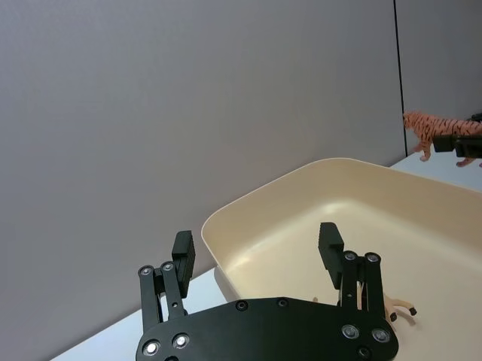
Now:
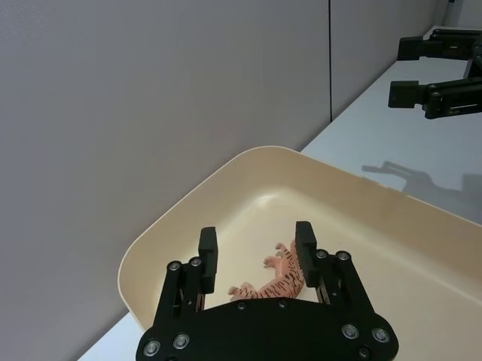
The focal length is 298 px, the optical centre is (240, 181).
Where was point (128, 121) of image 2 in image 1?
[226, 116]
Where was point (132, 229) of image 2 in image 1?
[218, 204]
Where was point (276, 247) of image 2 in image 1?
hidden
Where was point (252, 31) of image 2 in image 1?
[323, 66]
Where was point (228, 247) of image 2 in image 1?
[293, 239]
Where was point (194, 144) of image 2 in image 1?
[272, 146]
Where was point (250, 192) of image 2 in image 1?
[318, 199]
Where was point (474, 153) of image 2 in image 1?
out of view
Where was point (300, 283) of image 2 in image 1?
hidden
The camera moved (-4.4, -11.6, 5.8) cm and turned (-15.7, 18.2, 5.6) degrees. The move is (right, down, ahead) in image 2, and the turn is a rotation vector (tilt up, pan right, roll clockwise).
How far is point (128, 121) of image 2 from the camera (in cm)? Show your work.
Match in image 1: (226, 116)
Lens distortion: small
Without the rotation = (226, 116) rotated by (15.7, -18.2, -5.6) degrees = (106, 20)
Parallax in y = 20 - 121 = -101 px
Pixels from centre = 20 - 181 = -161 px
Depth = (focal length · move down - pixels from centre · move ahead) / parallax = (298 · (-11.6) - (-161) · 5.8) / (-101) = (-3456.8 - (-933.8)) / (-101) = -2523 / (-101) = 25.0 cm
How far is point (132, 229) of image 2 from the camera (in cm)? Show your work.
Match in image 1: (218, 204)
Lens distortion: small
Without the rotation = (218, 204) rotated by (15.7, -18.2, -5.6) degrees = (114, 127)
Parallax in y = 127 - 229 = -102 px
Pixels from centre = 127 - 181 = -54 px
Depth = (focal length · move down - pixels from centre · move ahead) / parallax = (298 · (-11.6) - (-54) · 5.8) / (-102) = (-3456.8 - (-313.2)) / (-102) = -3143.6 / (-102) = 30.8 cm
